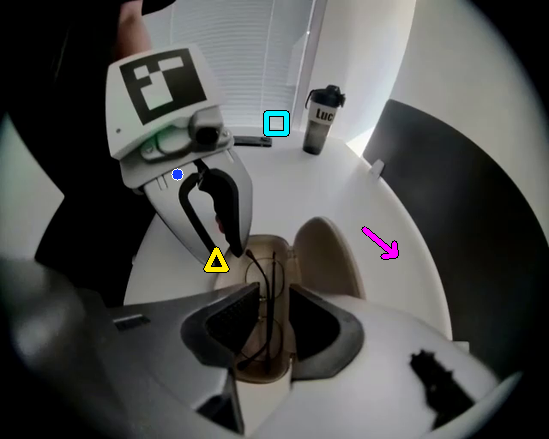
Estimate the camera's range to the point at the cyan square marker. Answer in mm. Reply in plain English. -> It's about 569 mm away.
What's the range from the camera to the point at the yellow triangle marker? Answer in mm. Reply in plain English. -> 115 mm, roughly.
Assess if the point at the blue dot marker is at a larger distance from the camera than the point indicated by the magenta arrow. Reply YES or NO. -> NO
